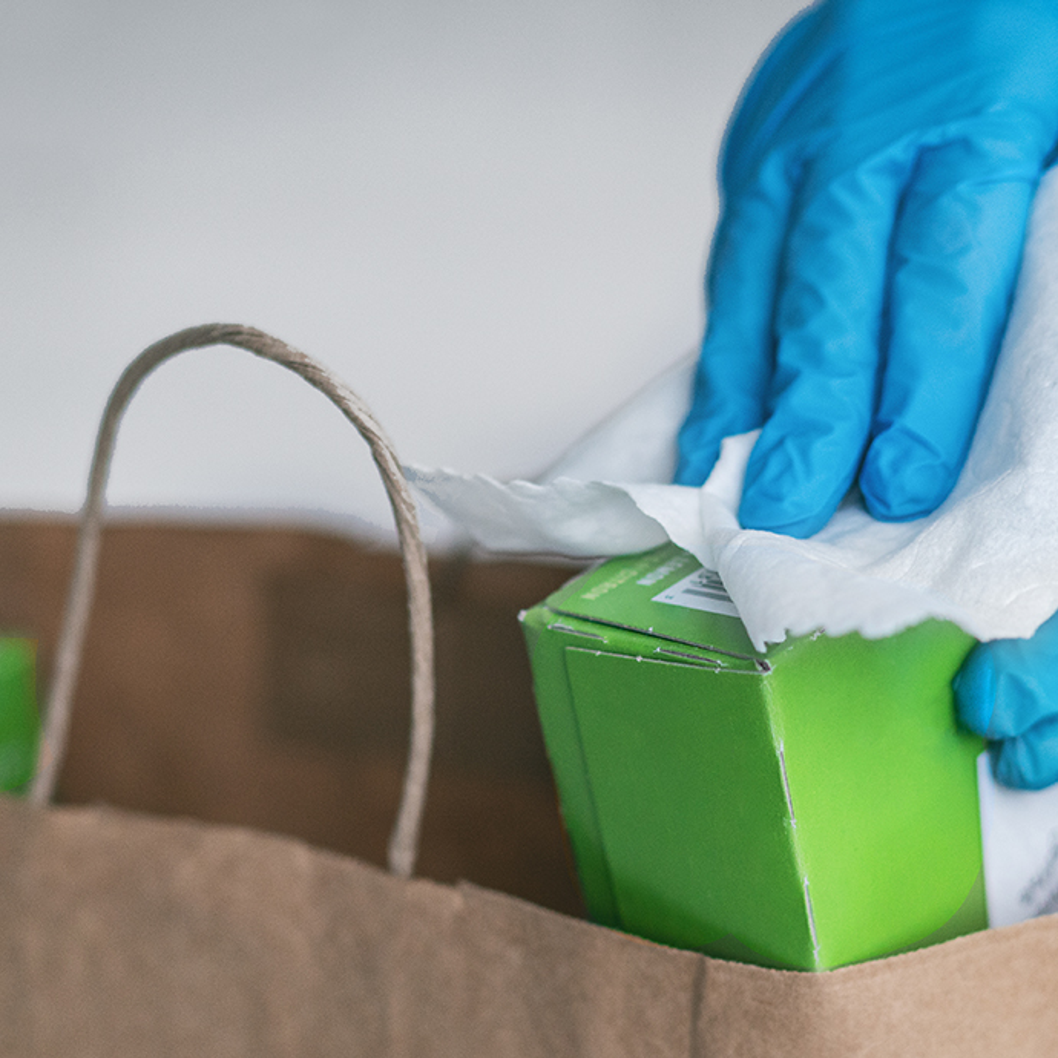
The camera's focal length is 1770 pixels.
In this image, the depth of the green cardboard box seen at (755, 773) is roughly 372 mm.
The estimated depth of the white paper towel seen at (1026, 471) from the camera is 379 mm.
In the real scene, the green cardboard box seen at (755, 773) and the white paper towel seen at (1026, 471) are separated by 87 mm, point to point.
From the lens, the point at (765, 1011) is about 375 mm away.
The point at (922, 373) appears at a camera distance of 430 mm.
The distance between the lens and the point at (371, 974) is 428 mm.
The estimated depth of the point at (483, 1015) from the camera is 417 mm.
